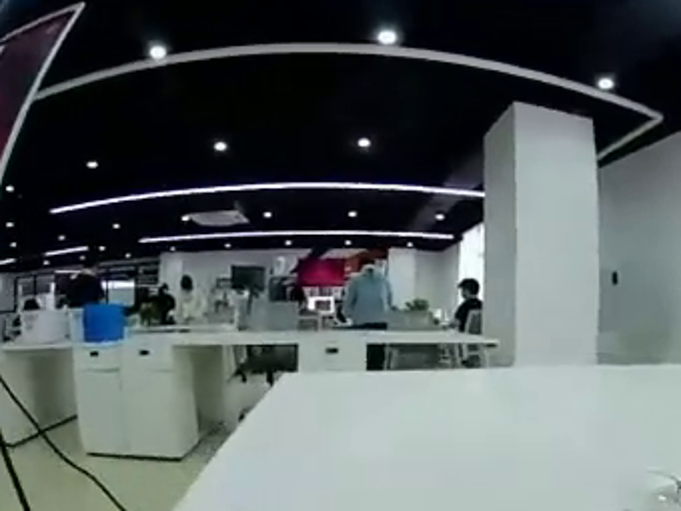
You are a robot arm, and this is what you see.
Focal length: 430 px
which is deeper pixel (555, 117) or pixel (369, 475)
pixel (555, 117)
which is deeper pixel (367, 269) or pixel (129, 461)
pixel (367, 269)
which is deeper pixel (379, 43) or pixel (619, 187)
pixel (619, 187)
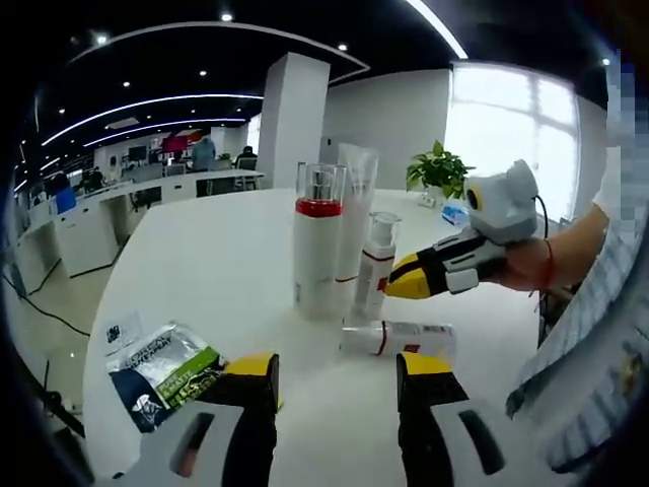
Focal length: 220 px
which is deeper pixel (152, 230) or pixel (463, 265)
pixel (152, 230)
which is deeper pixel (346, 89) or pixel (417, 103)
pixel (346, 89)
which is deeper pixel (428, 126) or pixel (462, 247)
pixel (428, 126)
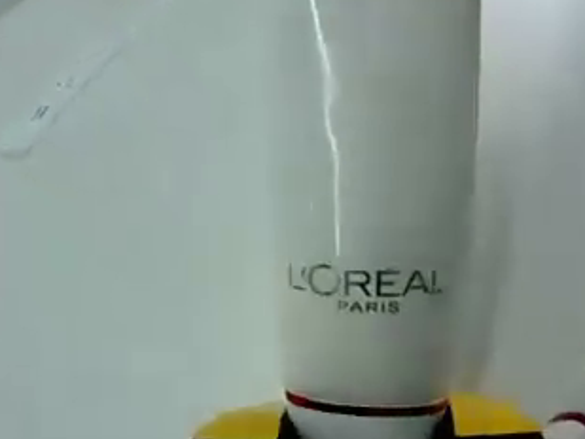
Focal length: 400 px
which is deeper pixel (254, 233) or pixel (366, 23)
pixel (254, 233)
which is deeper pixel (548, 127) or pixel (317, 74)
pixel (548, 127)
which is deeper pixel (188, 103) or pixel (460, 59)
pixel (188, 103)
